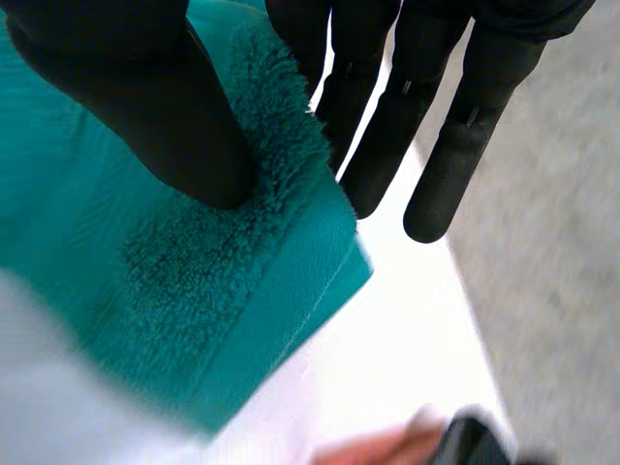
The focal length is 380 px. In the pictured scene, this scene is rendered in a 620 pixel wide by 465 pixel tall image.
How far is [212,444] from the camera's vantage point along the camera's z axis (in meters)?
0.198

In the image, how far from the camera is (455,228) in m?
0.563

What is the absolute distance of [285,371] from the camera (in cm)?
24.8
